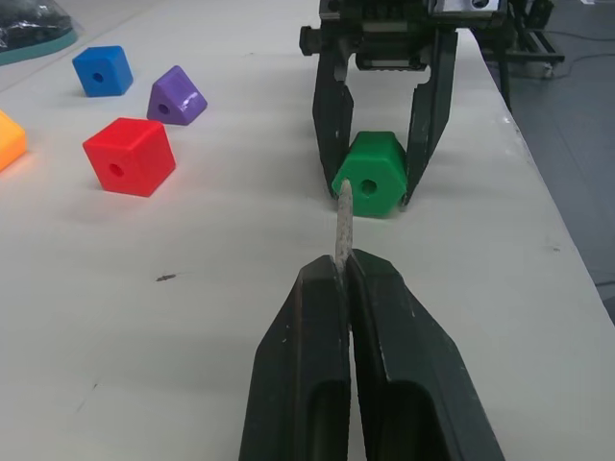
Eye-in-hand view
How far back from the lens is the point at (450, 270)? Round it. 0.15 meters.
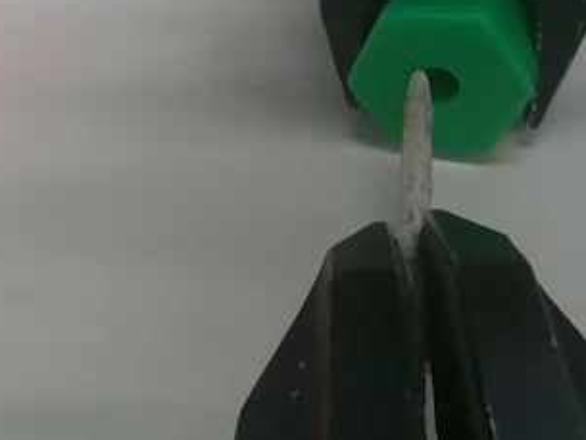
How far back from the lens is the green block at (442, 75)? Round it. 0.13 meters.
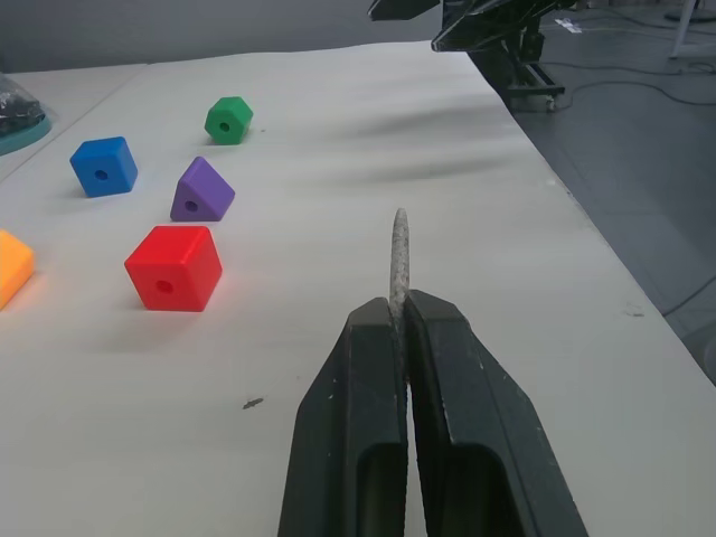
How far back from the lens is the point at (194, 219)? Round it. 0.26 meters.
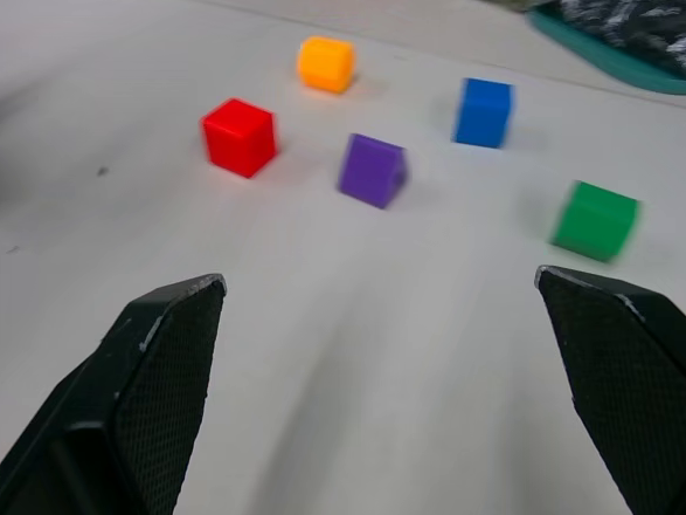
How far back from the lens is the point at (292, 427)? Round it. 0.16 meters.
